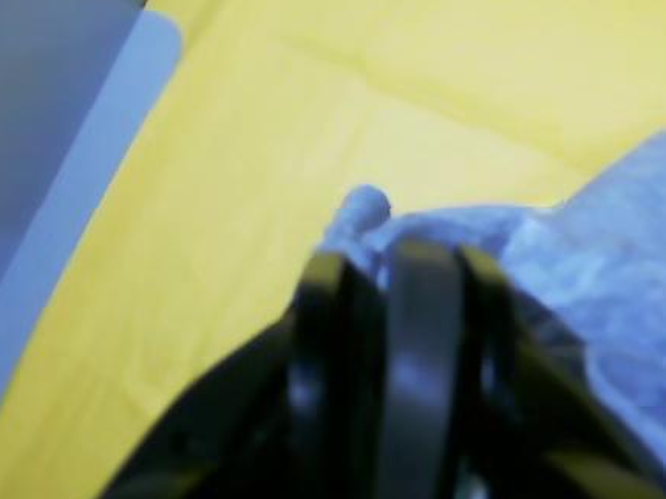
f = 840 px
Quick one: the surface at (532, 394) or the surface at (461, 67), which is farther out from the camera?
The surface at (461, 67) is farther.

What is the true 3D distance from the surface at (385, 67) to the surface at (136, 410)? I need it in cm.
Estimated: 23 cm.

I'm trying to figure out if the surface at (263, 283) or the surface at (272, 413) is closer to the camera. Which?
The surface at (272, 413), I think.

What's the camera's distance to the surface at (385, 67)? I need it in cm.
43 cm, roughly.

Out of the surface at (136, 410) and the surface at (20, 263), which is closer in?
The surface at (136, 410), by the look of it.

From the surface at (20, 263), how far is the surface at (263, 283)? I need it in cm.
I get 21 cm.

